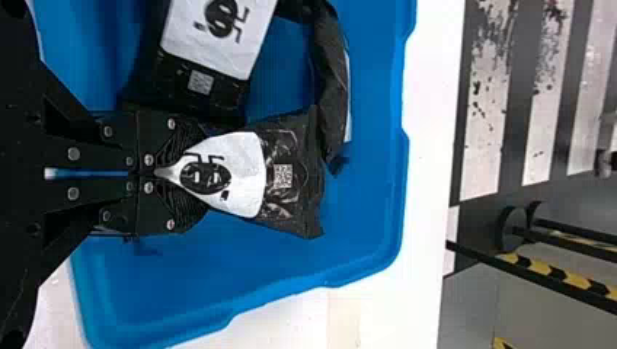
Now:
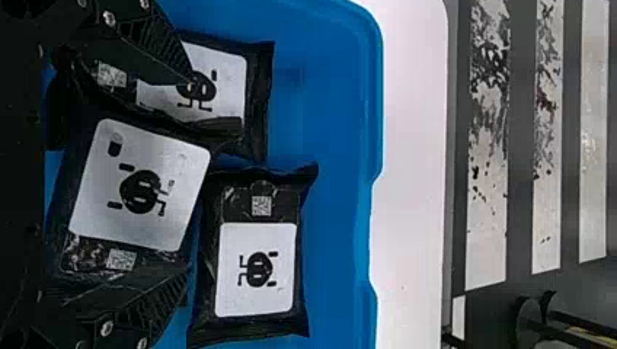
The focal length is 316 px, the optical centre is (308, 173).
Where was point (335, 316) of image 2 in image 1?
[373, 158]
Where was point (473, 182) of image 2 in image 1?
[474, 98]
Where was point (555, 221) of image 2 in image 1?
[549, 136]
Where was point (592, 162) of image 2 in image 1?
[594, 76]
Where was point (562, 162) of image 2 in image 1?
[564, 76]
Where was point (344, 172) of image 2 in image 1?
[381, 31]
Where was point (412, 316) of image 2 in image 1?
[427, 181]
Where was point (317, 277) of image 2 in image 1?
[356, 131]
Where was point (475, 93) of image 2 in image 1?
[482, 2]
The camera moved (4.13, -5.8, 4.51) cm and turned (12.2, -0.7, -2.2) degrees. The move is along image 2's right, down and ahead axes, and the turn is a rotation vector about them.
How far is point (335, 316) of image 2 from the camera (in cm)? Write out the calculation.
Same point in image 1: (373, 158)
Lens distortion: small
With the camera's turn undone = (373, 158) rotated by (-12.2, 0.7, 2.2) degrees = (377, 228)
Parallax in y = 228 − 316 = -88 px
Pixels from centre = 228 − 173 = 55 px
Depth = (focal length × move down − pixels from centre × move ahead) ÷ parallax = (316 × (-5.8) − 55 × 4.51) ÷ (-88) = (-1832.8 − 248.05) ÷ (-88) = -2080.85 ÷ (-88) = 23.6 cm
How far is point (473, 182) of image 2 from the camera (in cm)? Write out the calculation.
Same point in image 1: (474, 98)
Lens distortion: small
With the camera's turn undone = (474, 98) rotated by (-12.2, 0.7, 2.2) degrees = (476, 173)
Parallax in y = 173 − 182 = -9 px, too small to triangulate
Depth ≈ 169.9 cm
